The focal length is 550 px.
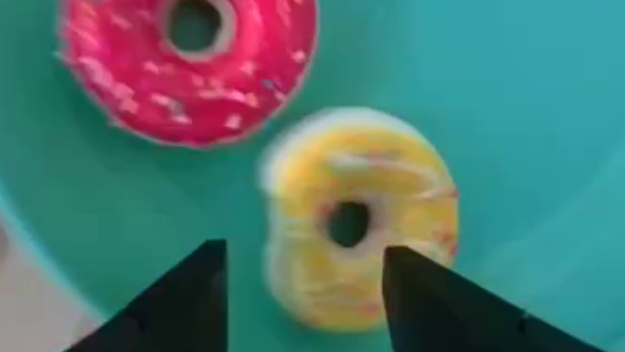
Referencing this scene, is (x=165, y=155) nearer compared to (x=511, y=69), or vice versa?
(x=165, y=155)

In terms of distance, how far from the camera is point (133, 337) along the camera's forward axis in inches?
2.57

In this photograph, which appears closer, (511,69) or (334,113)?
(334,113)

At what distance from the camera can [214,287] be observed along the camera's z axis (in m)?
0.084

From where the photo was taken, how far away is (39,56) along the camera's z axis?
111 mm

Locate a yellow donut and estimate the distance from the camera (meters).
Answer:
(300, 201), 0.124 meters

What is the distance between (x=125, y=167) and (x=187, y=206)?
17mm

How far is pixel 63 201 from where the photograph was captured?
114 millimetres

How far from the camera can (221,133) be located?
0.117m

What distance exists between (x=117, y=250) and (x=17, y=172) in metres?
0.027

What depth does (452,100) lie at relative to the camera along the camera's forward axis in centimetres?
15.0

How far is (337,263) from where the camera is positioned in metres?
0.131

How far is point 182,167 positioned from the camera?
12.7 centimetres

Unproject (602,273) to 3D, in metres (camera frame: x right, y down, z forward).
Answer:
(0.082, 0.028, 0.163)

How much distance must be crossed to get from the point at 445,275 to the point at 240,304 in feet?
0.187

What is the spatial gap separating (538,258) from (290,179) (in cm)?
8.2

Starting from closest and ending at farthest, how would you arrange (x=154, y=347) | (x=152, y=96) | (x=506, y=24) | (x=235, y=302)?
(x=154, y=347) → (x=152, y=96) → (x=235, y=302) → (x=506, y=24)

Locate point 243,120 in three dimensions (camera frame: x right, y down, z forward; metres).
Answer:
(-0.015, -0.012, 0.117)
